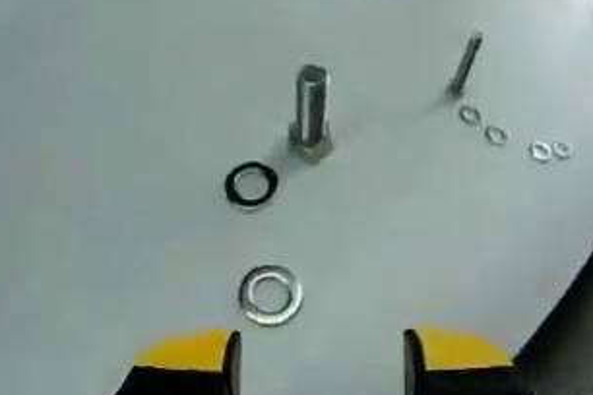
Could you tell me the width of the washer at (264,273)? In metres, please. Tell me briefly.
About 0.037 m.
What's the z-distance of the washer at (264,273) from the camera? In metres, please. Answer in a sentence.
The camera is 0.233 m from the washer at (264,273).
